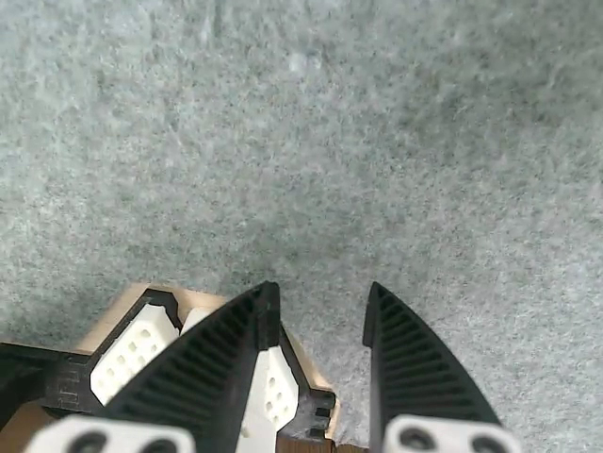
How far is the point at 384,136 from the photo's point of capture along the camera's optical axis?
0.18 m

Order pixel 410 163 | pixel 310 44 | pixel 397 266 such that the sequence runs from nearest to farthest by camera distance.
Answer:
pixel 310 44
pixel 410 163
pixel 397 266

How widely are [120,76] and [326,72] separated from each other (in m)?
0.09

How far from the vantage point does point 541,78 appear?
175 millimetres

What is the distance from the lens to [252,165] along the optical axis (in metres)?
0.19

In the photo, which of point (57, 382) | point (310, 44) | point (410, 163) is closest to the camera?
point (310, 44)

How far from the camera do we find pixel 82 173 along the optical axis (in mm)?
193

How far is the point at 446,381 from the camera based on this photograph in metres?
0.09

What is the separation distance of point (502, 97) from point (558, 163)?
4.1cm

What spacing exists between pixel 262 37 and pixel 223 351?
124 mm

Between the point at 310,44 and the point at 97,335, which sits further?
the point at 97,335

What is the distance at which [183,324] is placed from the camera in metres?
0.23

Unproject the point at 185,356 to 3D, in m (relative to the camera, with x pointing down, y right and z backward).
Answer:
(0.029, -0.029, -0.097)

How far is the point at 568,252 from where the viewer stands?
20.9 cm

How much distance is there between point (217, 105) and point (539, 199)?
0.15 m

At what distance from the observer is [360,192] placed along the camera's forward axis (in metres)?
0.20

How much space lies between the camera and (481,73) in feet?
0.57

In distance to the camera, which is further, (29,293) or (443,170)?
(29,293)

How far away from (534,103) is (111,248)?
0.668 ft

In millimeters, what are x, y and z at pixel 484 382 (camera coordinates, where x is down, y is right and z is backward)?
(89, 100, -245)

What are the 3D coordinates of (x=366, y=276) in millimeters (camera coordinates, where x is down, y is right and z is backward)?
(25, 28, -215)

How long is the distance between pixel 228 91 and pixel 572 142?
0.492 feet
